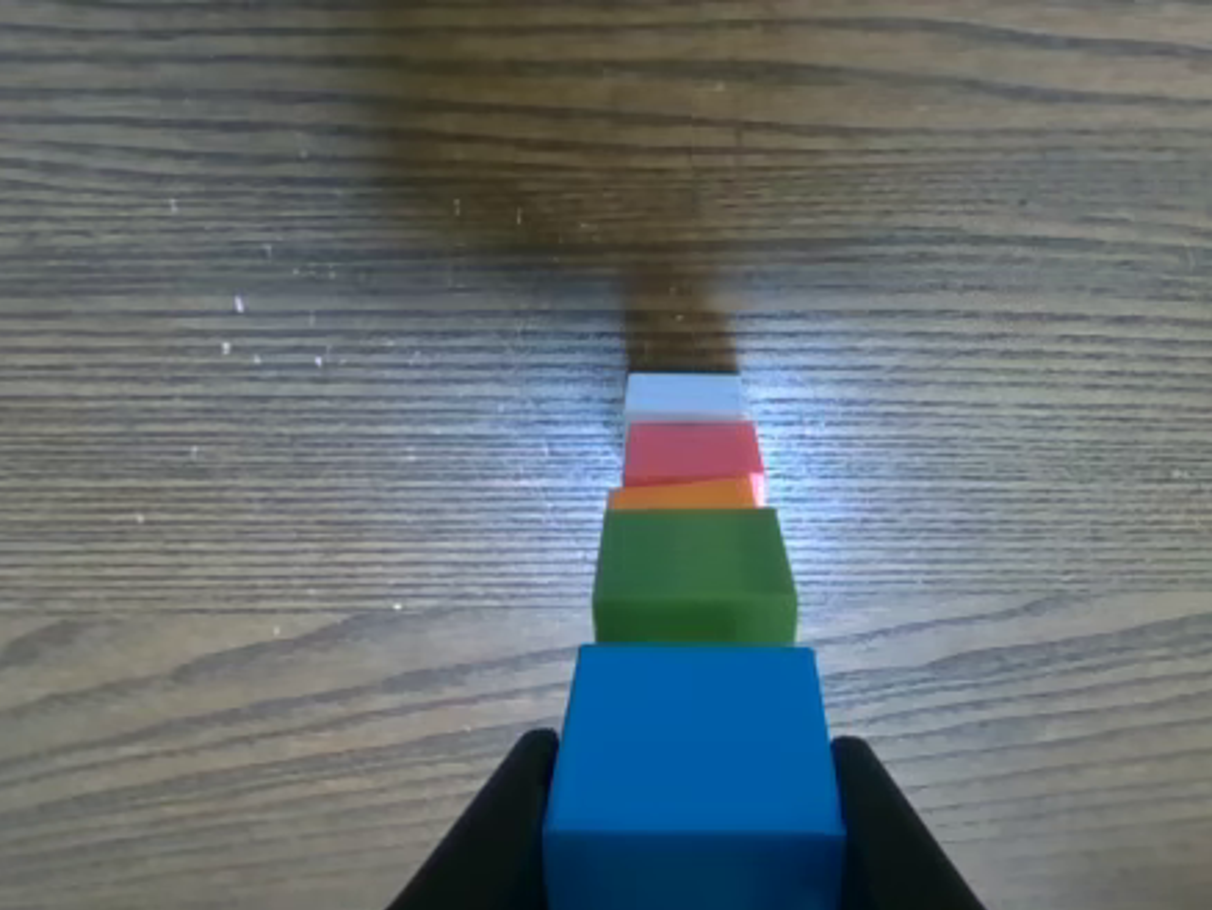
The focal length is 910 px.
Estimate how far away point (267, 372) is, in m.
0.205
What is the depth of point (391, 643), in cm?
23.6
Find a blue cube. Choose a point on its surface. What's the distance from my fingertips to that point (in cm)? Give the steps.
Where the fingertips would meet: pixel (690, 786), depth ~ 9.9 cm
Blue cube: pixel (695, 831), depth ~ 7.7 cm
Forward = object depth - fingertip depth = 7.7 - 9.9 = -2.2 cm
Right of the fingertips ~ 0.0 cm
Down from the fingertips ~ -0.3 cm
Straight-line distance = sqrt(forward**2 + right**2 + down**2) = sqrt((-2.2)**2 + 0.0**2 + (-0.3)**2) = 2.2 cm
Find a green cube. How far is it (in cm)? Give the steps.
Pixel: (695, 585)
Edges: (596, 576), (790, 576)
Apparent size = 790 - 596 = 194 px
True size ~ 2.6 cm
Distance from the camera = focal length * true size / apparent size = 910 * 2.6 / 194 = 12.2 cm
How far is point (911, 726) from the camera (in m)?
0.251
